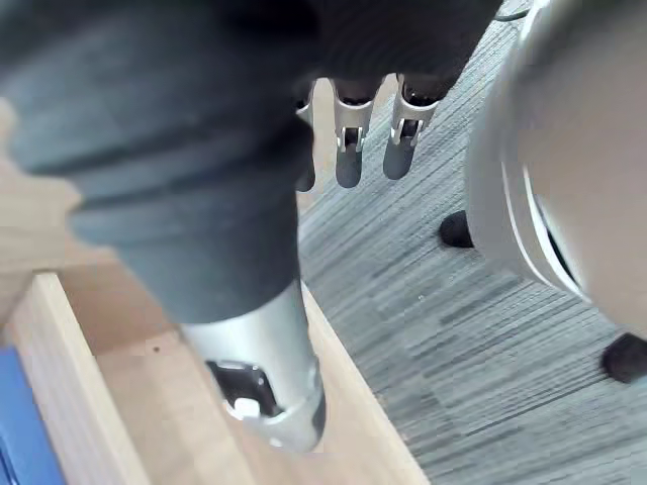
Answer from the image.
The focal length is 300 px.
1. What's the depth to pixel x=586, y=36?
Measured from the camera, pixel x=586, y=36 is 10.0 cm away.
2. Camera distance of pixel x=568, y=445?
In camera coordinates, pixel x=568, y=445 has a depth of 50.2 cm.
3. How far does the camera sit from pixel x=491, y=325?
Relative to the camera, pixel x=491, y=325 sits at a depth of 54.4 cm.
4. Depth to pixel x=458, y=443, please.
Along the camera's viewing axis, pixel x=458, y=443 is 58.1 cm out.
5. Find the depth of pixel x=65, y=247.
The distance between the lens and pixel x=65, y=247 is 32.7 cm.
